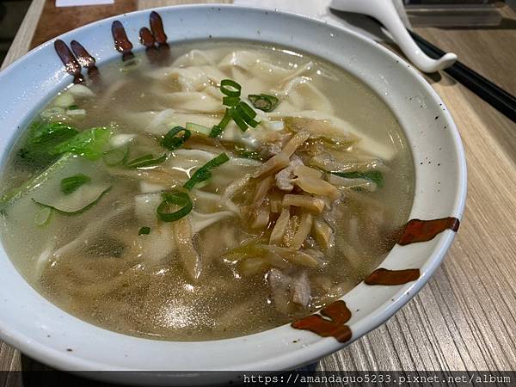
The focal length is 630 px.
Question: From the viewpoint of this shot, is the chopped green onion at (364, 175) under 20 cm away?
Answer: no

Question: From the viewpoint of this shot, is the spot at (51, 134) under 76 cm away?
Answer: yes

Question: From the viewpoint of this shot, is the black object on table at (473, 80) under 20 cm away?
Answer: no

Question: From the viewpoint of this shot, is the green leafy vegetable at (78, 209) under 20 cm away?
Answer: no

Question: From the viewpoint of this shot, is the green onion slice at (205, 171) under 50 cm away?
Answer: yes

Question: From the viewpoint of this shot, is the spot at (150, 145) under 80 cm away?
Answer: yes

